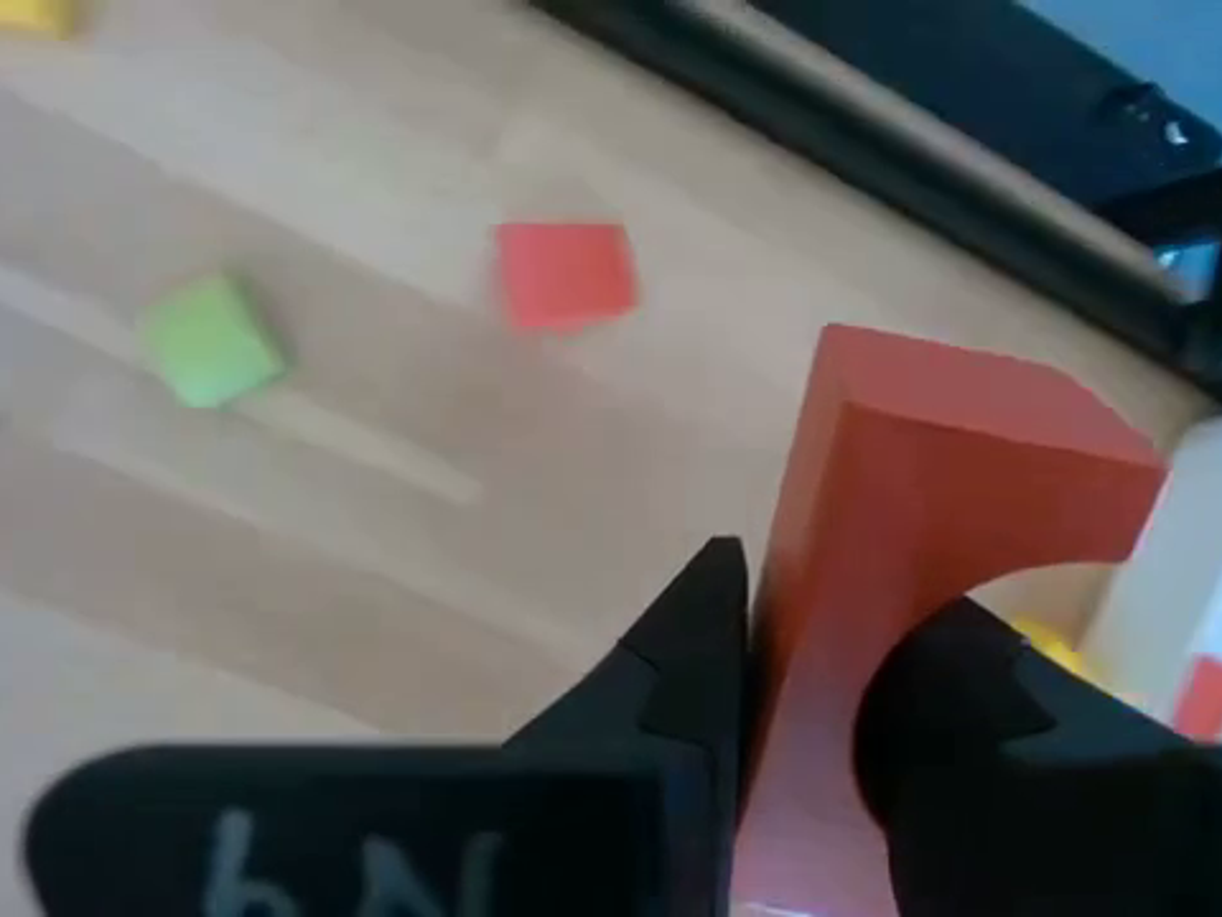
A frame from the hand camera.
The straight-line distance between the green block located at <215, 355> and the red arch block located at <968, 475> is 10 in.
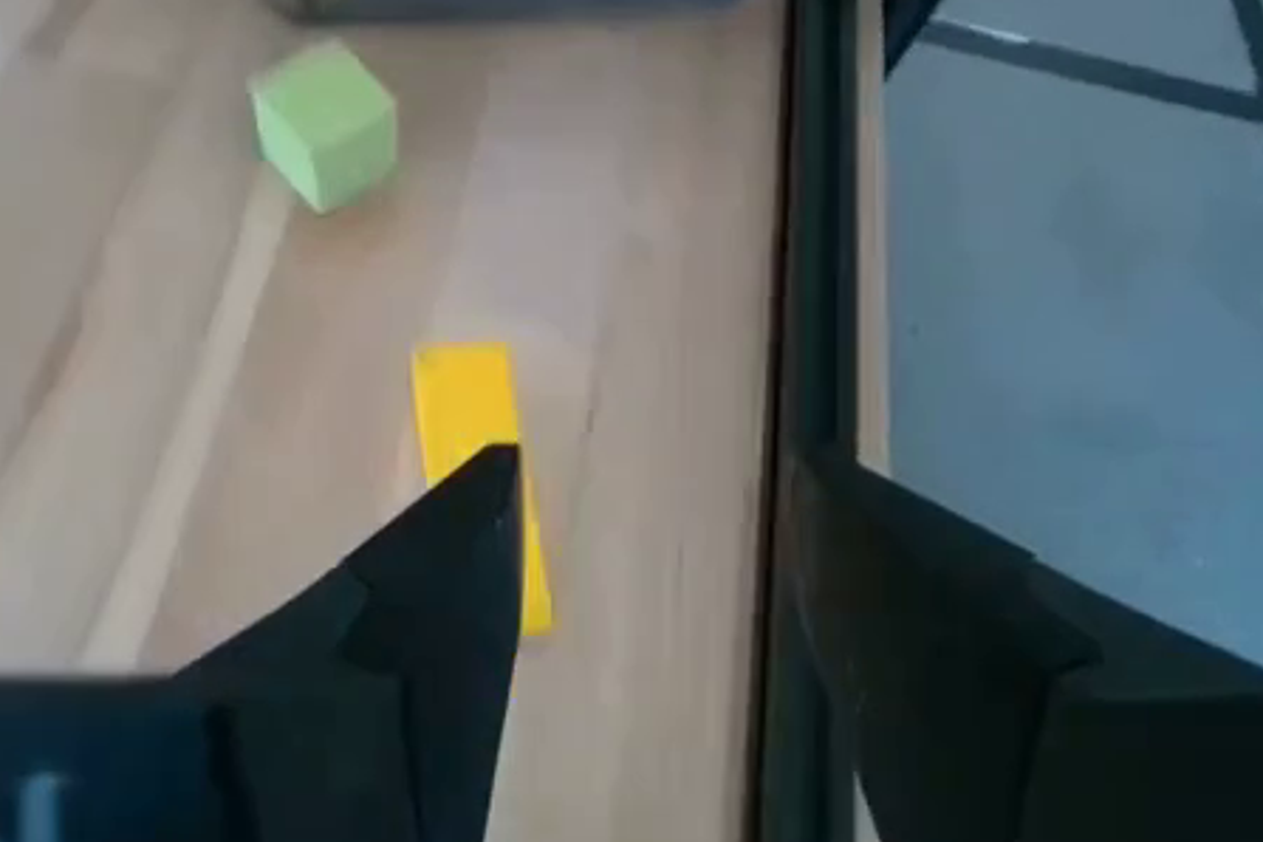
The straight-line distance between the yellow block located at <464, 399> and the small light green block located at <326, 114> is 3 in.
